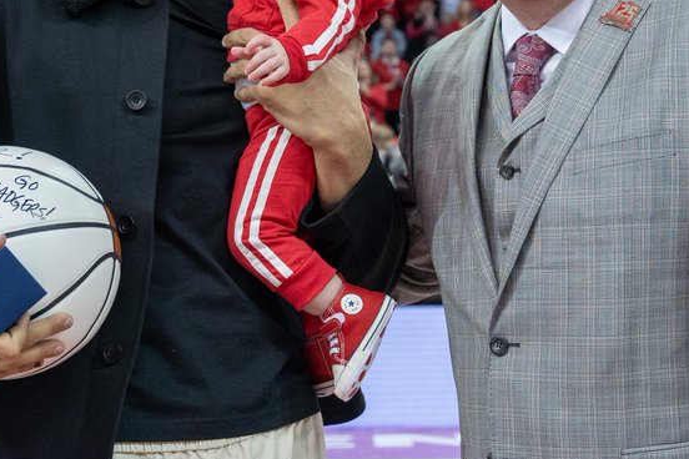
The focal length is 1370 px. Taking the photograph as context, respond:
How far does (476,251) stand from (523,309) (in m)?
0.15

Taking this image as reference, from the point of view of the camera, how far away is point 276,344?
2586 millimetres

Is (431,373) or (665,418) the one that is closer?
(665,418)

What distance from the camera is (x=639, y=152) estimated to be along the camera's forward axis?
89.1 inches

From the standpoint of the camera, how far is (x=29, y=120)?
2.42m

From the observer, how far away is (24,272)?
2089 millimetres

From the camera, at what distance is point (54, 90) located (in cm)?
243

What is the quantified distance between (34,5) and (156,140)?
0.35 metres

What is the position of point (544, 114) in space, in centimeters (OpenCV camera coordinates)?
(35, -20, 236)

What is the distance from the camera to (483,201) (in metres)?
2.45

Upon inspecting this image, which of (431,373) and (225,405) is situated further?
(431,373)

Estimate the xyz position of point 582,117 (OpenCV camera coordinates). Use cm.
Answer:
(40, -19, 232)

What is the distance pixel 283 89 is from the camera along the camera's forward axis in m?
2.51

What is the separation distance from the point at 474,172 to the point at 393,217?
277 millimetres

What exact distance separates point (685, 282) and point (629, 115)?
29 cm

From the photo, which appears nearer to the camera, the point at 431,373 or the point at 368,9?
the point at 368,9

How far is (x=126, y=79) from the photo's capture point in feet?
8.00

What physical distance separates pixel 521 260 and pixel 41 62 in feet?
3.01

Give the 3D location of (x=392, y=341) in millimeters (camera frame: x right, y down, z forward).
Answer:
(277, 643, 7966)

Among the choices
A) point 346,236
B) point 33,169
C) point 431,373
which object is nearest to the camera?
point 33,169

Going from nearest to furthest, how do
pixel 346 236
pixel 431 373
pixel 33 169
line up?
pixel 33 169, pixel 346 236, pixel 431 373

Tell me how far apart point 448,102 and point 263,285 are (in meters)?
0.50

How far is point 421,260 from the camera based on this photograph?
9.29 feet
